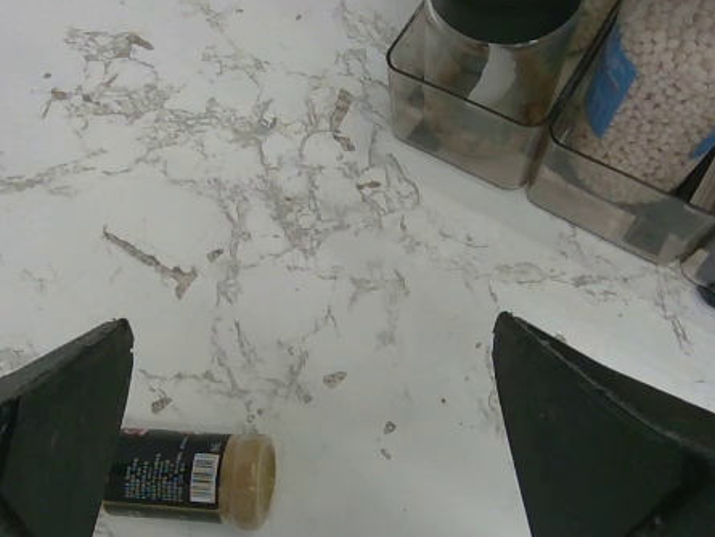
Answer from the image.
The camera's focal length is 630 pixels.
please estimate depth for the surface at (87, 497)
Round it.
0.12 m or so.
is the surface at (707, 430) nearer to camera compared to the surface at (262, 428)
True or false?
True
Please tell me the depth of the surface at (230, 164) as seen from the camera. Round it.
I'd say 0.34 m.
